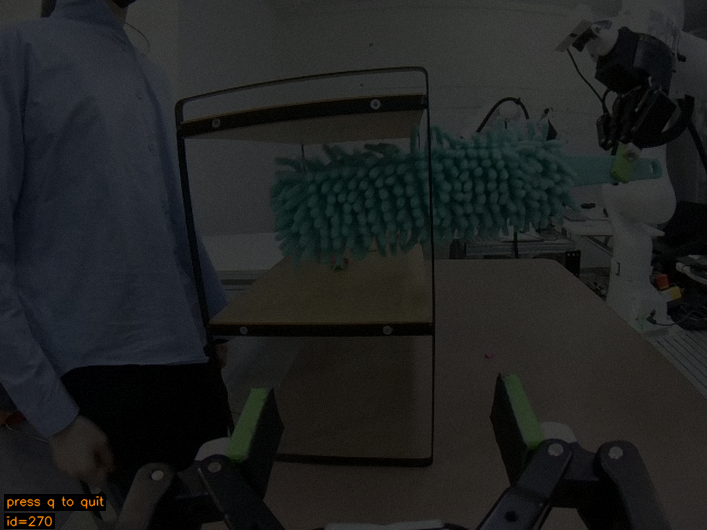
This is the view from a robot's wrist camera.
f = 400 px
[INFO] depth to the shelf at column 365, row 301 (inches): 14.6
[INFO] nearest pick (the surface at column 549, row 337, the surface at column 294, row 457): surface at column 294, row 457
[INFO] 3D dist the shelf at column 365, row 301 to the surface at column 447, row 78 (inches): 135.2
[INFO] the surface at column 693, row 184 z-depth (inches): 106.3
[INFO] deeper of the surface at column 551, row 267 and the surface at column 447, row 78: surface at column 447, row 78
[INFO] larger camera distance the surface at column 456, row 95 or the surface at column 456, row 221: surface at column 456, row 95
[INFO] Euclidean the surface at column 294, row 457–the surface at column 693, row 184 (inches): 159.6
